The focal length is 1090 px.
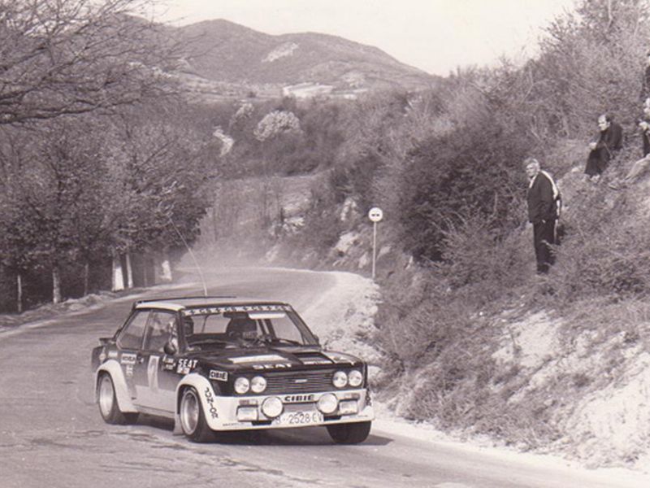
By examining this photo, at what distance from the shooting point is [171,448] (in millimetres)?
11400

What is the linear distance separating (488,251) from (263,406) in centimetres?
977

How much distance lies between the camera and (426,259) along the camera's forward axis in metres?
25.6

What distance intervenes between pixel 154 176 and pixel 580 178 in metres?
39.4

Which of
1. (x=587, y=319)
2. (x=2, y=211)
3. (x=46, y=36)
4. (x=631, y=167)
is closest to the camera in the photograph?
(x=587, y=319)

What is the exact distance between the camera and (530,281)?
59.7 ft

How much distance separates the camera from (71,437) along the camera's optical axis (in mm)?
12276

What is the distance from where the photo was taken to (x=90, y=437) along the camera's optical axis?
40.4 feet

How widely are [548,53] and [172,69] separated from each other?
1176 centimetres

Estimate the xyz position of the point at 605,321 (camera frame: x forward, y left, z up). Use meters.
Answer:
(14.50, -3.73, -1.03)

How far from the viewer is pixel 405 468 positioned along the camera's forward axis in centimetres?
1052

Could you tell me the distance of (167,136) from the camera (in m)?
62.7

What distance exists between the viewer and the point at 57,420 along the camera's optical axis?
13.7 m

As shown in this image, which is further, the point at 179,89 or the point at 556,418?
the point at 179,89

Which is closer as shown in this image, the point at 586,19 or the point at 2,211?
the point at 586,19

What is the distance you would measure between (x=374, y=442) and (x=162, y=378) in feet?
8.30

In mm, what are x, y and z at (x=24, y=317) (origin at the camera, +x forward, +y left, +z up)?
(35445, 9757, -2390)

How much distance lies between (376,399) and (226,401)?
5807 millimetres

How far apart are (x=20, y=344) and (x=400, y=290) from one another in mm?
9141

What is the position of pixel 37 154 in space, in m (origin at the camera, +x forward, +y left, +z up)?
(49.70, 13.09, 4.09)

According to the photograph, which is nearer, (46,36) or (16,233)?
(46,36)

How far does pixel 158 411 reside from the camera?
1265 centimetres

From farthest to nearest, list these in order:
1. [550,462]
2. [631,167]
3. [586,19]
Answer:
[586,19] > [631,167] > [550,462]
